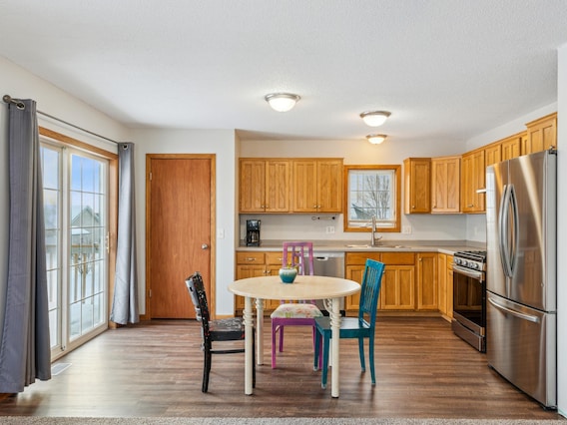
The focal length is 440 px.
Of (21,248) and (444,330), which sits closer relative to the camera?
(21,248)

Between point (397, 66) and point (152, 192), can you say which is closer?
point (397, 66)

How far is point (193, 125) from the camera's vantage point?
207 inches

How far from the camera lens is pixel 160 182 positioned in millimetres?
5511

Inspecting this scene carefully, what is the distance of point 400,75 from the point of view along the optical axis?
3.41 metres

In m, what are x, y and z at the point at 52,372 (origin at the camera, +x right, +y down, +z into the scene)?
(-1.91, 1.32, 3.63)

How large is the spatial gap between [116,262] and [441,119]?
13.3 feet

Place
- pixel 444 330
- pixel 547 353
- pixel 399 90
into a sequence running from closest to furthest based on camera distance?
pixel 547 353
pixel 399 90
pixel 444 330

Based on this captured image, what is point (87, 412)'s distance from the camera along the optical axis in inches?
114

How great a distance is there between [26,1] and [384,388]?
11.0 ft

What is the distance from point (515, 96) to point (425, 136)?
198cm

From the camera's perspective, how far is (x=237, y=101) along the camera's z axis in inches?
164

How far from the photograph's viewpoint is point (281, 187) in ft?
19.6

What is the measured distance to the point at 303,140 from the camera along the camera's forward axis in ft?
20.4

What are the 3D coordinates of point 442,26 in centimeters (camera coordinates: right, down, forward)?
(93, -109, 254)

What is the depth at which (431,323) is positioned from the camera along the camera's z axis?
536 centimetres

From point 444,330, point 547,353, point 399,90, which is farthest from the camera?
point 444,330

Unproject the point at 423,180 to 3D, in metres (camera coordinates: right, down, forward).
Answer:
(1.94, -0.45, 6.00)

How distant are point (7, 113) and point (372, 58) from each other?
8.57 ft

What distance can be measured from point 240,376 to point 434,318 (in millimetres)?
3099

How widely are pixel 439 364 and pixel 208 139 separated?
3650 mm

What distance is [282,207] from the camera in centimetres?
596
